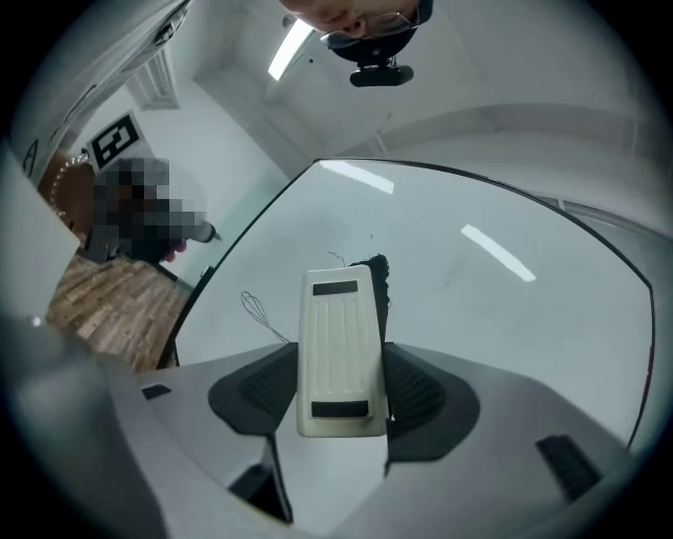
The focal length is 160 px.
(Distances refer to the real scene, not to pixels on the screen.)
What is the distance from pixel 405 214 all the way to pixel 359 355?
0.27 meters

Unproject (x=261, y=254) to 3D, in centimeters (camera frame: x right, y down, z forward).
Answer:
(-19.8, -4.0, 37.8)

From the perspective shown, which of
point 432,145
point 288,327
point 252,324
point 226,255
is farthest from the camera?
point 432,145

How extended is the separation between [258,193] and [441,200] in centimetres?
258.3

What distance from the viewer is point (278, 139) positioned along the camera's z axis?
2006 millimetres

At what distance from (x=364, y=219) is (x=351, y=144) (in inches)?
97.06

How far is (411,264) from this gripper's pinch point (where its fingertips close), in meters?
0.18

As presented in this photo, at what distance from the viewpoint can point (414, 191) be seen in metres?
0.29

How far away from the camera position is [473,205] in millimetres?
228

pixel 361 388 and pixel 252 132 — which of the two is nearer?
pixel 361 388

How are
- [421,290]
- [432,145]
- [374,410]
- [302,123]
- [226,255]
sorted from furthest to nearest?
1. [302,123]
2. [432,145]
3. [226,255]
4. [421,290]
5. [374,410]

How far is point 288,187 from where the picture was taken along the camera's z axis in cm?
49.3

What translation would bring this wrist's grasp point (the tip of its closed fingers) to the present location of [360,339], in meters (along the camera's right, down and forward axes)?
(0.019, -0.014, -0.021)

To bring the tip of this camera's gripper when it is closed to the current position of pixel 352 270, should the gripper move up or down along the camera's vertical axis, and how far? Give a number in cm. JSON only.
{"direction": "up", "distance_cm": 5.3}

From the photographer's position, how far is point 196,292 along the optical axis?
0.43 metres

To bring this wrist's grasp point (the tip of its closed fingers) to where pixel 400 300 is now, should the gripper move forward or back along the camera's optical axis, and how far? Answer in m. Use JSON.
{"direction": "forward", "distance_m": 0.108}

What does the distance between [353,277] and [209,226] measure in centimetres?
17.7

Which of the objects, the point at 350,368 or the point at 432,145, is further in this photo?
the point at 432,145

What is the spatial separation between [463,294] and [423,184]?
0.24 metres

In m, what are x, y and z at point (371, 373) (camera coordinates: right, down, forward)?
(0.017, 0.055, 0.075)

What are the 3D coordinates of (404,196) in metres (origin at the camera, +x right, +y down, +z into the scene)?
(0.133, -0.150, 0.295)

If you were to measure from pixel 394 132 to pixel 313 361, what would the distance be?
7.940 feet

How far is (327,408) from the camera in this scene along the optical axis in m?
0.07

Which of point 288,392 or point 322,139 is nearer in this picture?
point 288,392

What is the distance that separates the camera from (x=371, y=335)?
3.37 inches

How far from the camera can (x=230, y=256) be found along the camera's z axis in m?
0.44

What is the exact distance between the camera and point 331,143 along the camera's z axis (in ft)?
7.13
